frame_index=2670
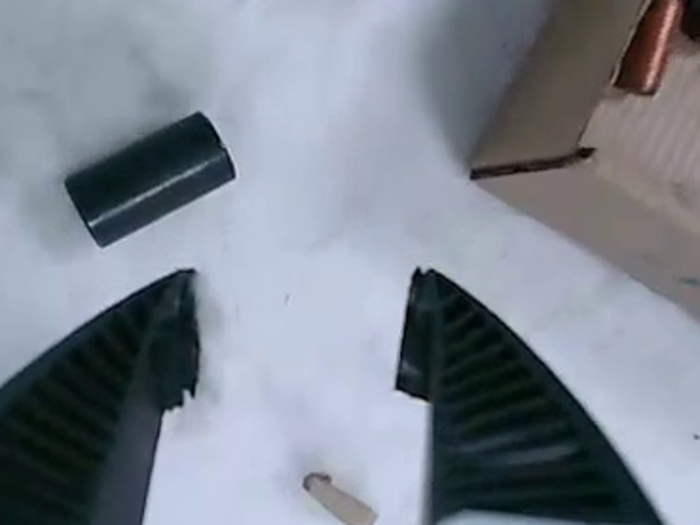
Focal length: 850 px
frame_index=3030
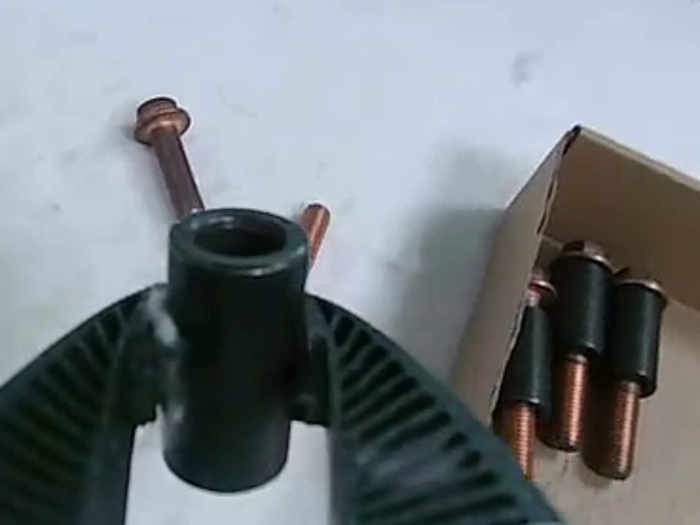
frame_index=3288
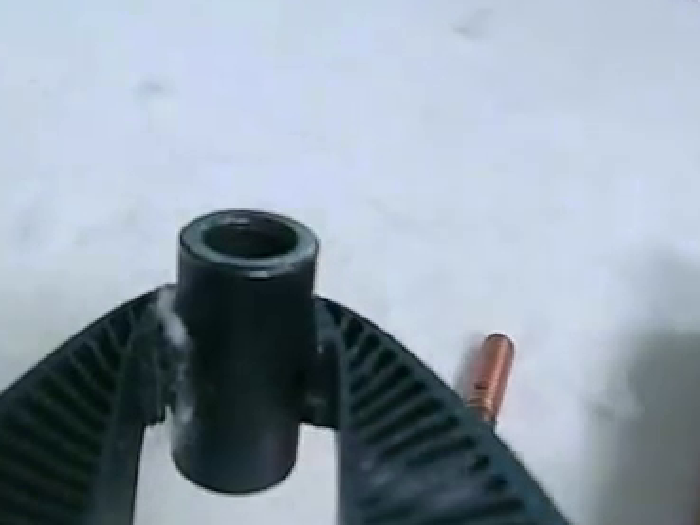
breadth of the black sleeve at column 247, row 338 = 0.021m.
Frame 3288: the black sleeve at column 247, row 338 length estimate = 0.040m.
